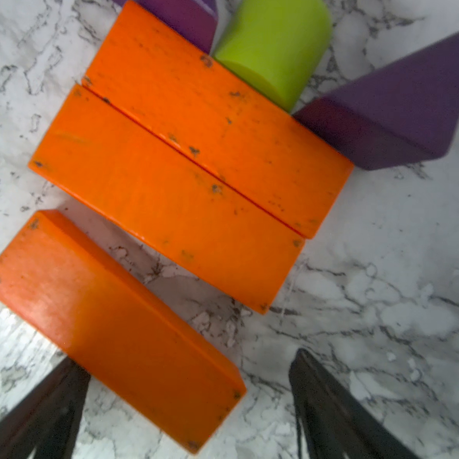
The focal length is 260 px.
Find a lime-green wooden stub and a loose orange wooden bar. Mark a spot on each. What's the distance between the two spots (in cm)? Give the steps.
Lime-green wooden stub: at (272, 47), depth ≈ 8.1 cm
Loose orange wooden bar: at (112, 315), depth ≈ 8.3 cm
Offset across the image ≈ 9.3 cm
Depth offset = 8.3 − 8.1 = 0.2 cm
Straight-line distance = √(offset across the image² + depth offset²) = √(9.3² + 0.2²) = 9.3 cm
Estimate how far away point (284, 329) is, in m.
0.104
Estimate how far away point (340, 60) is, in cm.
10.1
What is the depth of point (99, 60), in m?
0.080
